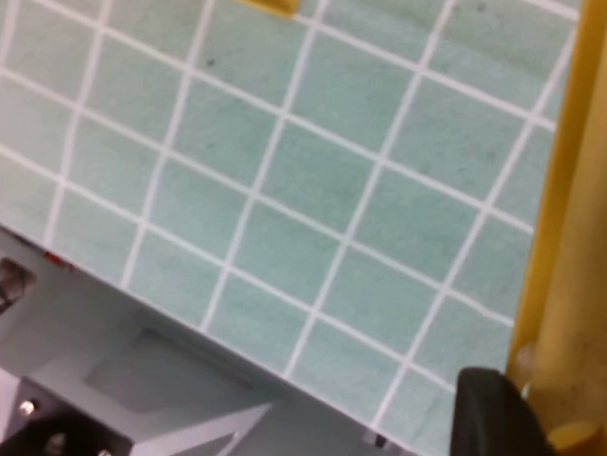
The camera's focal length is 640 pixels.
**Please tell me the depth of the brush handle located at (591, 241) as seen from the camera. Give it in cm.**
9.9 cm

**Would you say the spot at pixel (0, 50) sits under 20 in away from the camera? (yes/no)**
yes

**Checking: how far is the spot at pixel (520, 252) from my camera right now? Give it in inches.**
10.7 in

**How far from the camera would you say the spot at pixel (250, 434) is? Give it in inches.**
18.6 in

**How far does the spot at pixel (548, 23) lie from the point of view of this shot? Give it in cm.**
25.1 cm

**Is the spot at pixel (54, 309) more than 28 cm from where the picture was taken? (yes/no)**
yes

